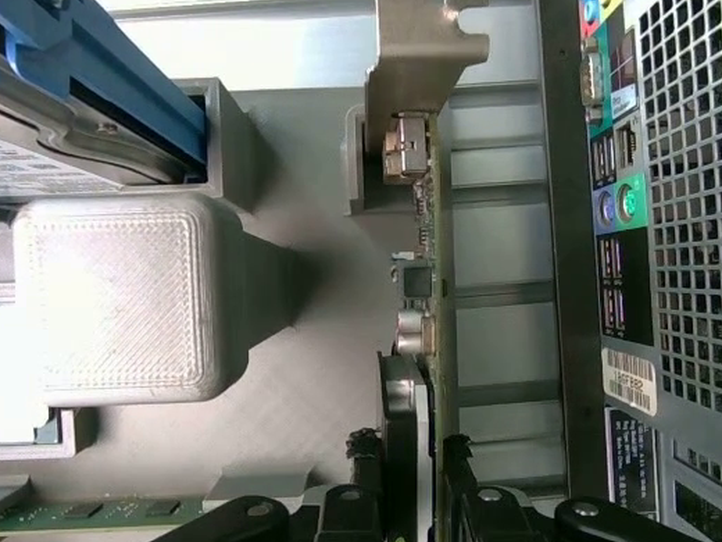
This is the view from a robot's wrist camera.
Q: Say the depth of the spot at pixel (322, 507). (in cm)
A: 10.0 cm.
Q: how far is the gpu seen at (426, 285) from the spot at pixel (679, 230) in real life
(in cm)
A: 7.2 cm.
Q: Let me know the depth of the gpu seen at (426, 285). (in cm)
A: 14.3 cm.
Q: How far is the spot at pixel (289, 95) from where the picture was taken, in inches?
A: 8.5 in.
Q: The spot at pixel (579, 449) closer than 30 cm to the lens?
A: Yes.
